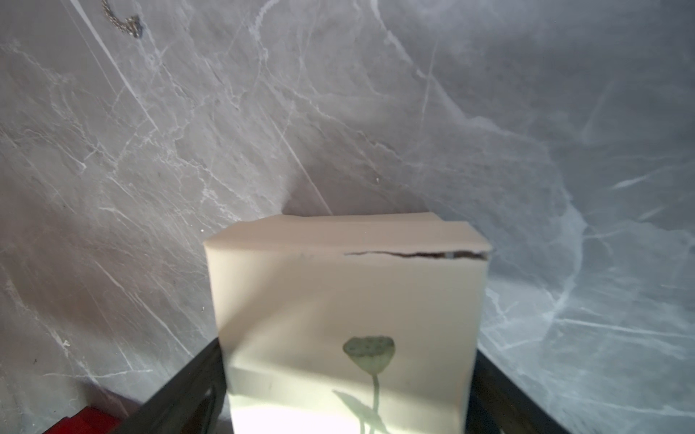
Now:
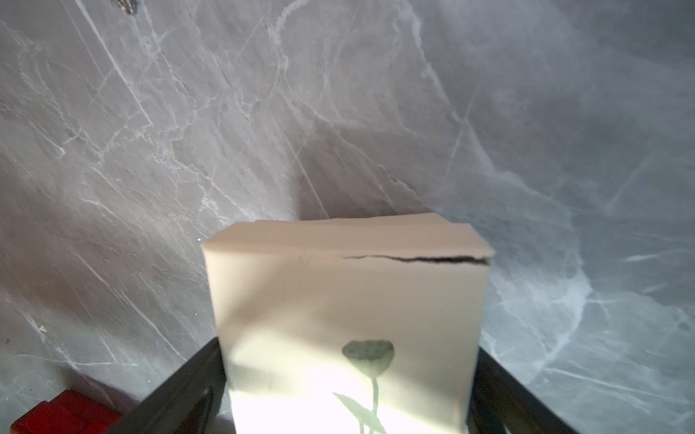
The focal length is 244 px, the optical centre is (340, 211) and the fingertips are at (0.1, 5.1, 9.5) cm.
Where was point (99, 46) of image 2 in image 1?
[112, 69]
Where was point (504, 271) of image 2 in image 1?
[493, 218]
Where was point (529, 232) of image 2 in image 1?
[510, 173]
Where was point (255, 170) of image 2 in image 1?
[247, 155]
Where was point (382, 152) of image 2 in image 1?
[358, 118]
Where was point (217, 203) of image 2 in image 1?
[216, 192]
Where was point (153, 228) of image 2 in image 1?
[161, 225]
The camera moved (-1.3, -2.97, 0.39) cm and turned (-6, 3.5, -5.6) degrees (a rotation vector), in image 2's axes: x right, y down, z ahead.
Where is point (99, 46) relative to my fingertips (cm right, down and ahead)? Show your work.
Match in image 1: (112, 69)
Lens distortion: small
Without the rotation = (112, 69) rotated by (6, -3.5, 5.6) degrees = (81, -5)
Parallax in y = -5 - 46 = -51 px
Pixels from centre = -5 - 211 = -216 px
Depth = (focal length * move down - pixels from centre * move ahead) / parallax = (244 * (-2.97) - (-216) * 0.39) / (-51) = (-724.68 - (-84.24)) / (-51) = -640.44 / (-51) = 12.6 cm
Right of the camera ≈ -12.5 cm
Down from the camera ≈ -8.0 cm
Offset = (right, down, depth) - fingertips = (-12.5, -8.0, 12.6) - (0.1, 5.1, 9.5) = (-12.6, -13.1, 3.1) cm
Between the fingers? no
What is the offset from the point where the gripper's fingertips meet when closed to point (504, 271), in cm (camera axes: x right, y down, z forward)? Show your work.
Match in image 1: (493, 218)
Lens distortion: small
Without the rotation = (493, 218) rotated by (6, -3.5, 5.6) degrees = (473, 206)
Parallax in y = 206 - 271 = -65 px
Pixels from centre = 206 - 211 = -5 px
Depth = (focal length * move down - pixels from centre * move ahead) / parallax = (244 * (-2.97) - (-5) * 0.39) / (-65) = (-724.68 - (-1.95)) / (-65) = -722.73 / (-65) = 11.1 cm
Right of the camera ≈ 7.5 cm
Down from the camera ≈ 2.5 cm
Offset = (right, down, depth) - fingertips = (7.5, 2.5, 11.1) - (0.1, 5.1, 9.5) = (7.4, -2.6, 1.6) cm
Between the fingers? no
